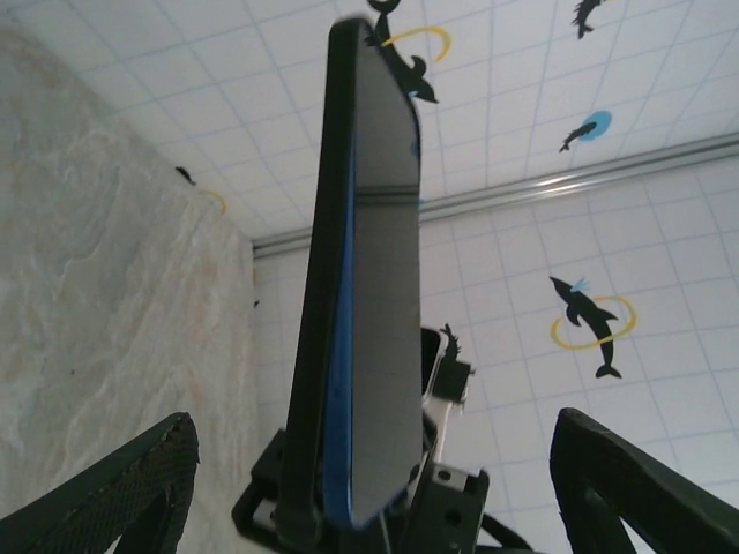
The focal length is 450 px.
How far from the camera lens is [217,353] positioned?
0.644 meters

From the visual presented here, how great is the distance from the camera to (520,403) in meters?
0.721

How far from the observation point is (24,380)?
348 mm

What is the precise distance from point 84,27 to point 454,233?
0.614m

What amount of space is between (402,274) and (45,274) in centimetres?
36.6

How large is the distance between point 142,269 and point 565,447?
0.522m

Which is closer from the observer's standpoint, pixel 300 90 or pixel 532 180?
pixel 300 90

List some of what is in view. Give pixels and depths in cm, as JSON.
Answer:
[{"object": "glossy screen", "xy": [387, 323], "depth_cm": 14.4}]

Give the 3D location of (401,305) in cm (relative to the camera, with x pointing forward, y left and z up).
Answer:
(15.9, -1.2, -0.9)

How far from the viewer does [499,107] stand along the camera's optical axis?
0.636 m

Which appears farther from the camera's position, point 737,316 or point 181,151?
point 737,316

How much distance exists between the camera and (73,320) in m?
0.405

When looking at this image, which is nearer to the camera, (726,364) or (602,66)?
(602,66)

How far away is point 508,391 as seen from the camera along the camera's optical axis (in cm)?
72.9

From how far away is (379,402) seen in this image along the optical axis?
134mm

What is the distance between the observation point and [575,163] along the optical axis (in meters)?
0.784

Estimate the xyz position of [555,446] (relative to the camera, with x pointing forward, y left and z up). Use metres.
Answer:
(0.093, -0.039, -0.035)

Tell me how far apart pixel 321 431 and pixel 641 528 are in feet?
0.234
